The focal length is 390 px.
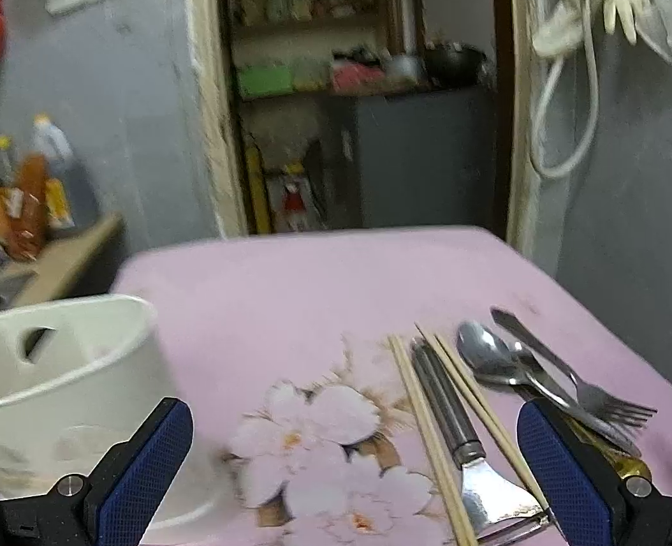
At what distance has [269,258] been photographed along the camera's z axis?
437 mm

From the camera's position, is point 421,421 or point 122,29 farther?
point 122,29

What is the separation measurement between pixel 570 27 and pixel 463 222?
818mm

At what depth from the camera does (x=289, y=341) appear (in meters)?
0.315

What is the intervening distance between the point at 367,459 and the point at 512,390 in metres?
0.115

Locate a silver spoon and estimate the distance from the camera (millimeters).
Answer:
[489, 355], 269 millimeters

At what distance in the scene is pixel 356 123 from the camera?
1098 millimetres

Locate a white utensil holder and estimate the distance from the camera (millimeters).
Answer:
[50,397], 112 millimeters

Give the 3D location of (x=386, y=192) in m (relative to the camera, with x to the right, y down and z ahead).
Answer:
(0.156, -0.252, 1.209)

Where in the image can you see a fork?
(600, 400)

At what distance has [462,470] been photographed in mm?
198

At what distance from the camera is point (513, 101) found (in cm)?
82.9

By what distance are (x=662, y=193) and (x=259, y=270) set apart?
0.760 meters

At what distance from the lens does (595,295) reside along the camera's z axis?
83.0 cm

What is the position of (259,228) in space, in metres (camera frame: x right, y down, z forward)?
(-0.351, -0.203, 1.762)

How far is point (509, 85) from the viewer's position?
2.703ft

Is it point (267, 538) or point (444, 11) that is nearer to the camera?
point (267, 538)

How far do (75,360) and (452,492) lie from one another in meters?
0.219

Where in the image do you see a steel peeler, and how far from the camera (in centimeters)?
(467,454), 20.5 centimeters

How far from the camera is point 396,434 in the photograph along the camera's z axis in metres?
0.229

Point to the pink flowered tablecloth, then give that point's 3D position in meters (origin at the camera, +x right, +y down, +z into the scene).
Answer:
(285, 295), at (-0.048, 0.021, 0.374)

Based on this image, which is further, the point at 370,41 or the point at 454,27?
the point at 370,41
